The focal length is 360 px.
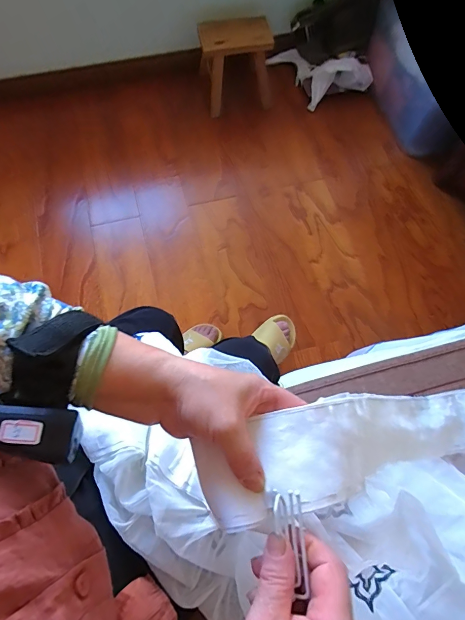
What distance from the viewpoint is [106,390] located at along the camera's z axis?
24.6 cm

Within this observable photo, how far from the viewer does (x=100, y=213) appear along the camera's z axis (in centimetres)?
120.5

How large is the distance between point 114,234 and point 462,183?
1177 mm

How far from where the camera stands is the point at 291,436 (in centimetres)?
26.1

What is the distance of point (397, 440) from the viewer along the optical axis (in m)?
0.376

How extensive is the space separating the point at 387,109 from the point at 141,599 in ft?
5.259

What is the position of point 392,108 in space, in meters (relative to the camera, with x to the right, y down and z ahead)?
(0.595, -0.748, 1.319)

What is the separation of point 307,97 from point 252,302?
89.4 cm

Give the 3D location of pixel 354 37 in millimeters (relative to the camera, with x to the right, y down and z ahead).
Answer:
(460, -1024, 1336)

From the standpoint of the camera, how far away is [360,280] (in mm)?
1140

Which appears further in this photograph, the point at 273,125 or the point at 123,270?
the point at 273,125

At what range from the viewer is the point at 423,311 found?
1064 millimetres

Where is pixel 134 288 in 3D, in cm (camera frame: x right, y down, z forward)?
(-30.9, -6.8, 112.1)

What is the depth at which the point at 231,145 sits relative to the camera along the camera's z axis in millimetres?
1343

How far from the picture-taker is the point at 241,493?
0.247 metres

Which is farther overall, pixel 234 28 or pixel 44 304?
pixel 234 28

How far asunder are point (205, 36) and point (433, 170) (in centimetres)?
92.8

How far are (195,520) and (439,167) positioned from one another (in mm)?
1380

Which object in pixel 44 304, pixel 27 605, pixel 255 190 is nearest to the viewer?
pixel 27 605

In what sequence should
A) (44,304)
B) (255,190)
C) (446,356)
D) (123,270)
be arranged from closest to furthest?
(44,304)
(446,356)
(123,270)
(255,190)

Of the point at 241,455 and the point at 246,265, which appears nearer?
the point at 241,455

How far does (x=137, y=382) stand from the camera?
0.243 m

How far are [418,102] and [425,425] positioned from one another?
1.167m
